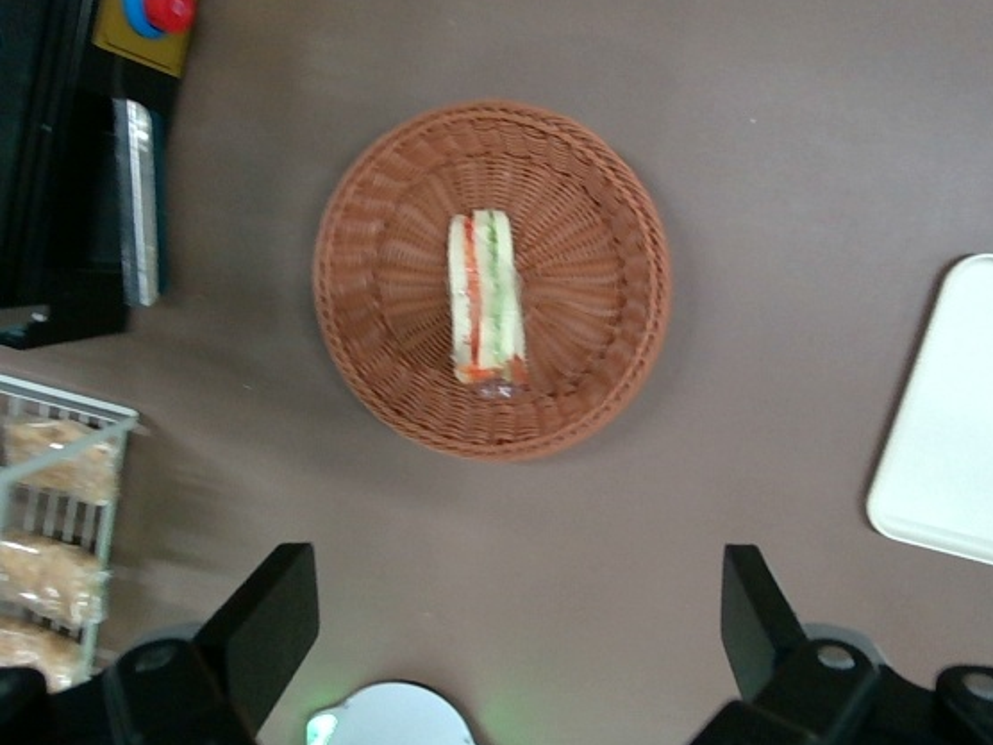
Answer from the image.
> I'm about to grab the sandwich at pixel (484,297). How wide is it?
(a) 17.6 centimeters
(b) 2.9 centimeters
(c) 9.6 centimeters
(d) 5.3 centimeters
d
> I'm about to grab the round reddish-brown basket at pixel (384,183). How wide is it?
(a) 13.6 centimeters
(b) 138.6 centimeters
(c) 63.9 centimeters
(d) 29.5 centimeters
d
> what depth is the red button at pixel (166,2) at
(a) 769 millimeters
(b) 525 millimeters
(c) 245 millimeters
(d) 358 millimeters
b
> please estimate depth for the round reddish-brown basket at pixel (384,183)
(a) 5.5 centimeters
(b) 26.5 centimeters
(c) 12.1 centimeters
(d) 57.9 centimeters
d
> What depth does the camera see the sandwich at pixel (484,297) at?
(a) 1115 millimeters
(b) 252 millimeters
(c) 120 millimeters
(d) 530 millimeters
d
